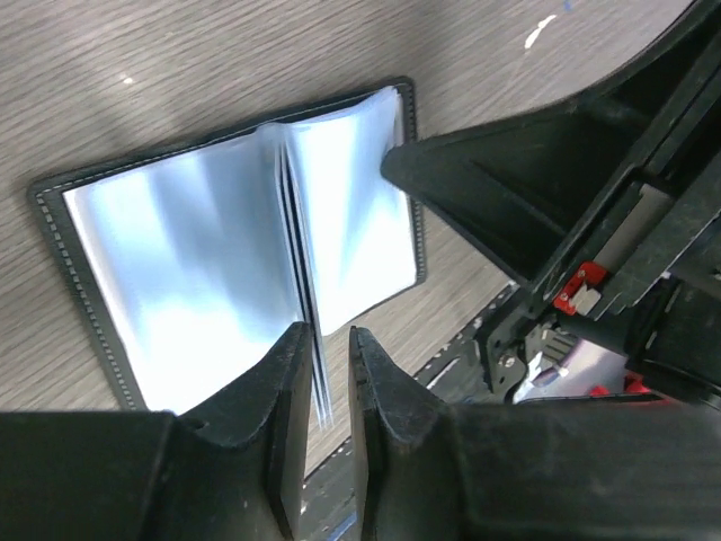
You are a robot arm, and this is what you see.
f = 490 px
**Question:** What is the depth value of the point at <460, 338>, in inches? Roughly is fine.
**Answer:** 13

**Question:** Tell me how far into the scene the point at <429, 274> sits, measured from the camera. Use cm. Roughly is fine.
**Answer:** 28

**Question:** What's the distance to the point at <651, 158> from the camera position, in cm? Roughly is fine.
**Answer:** 14

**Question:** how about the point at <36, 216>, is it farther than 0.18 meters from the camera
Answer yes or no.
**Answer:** No.

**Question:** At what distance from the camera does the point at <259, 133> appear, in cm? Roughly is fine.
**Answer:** 18

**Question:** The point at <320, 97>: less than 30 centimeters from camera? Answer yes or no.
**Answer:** Yes.

